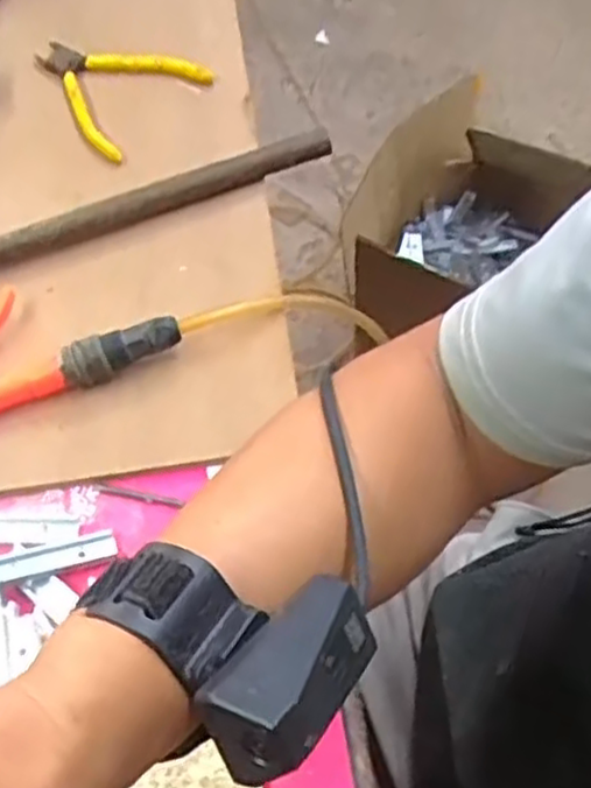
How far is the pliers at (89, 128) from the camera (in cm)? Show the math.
Edges: (96, 153), (199, 64)
True size across the view: about 10.9 cm
Size in pixels = sqrt((199 - 96)^2 + (153 - 64)^2) = 136 px
Focal length: about 840 px
Depth = focal length * true size / size in pixels = 840 * 10.9 / 136 = 67.3 cm
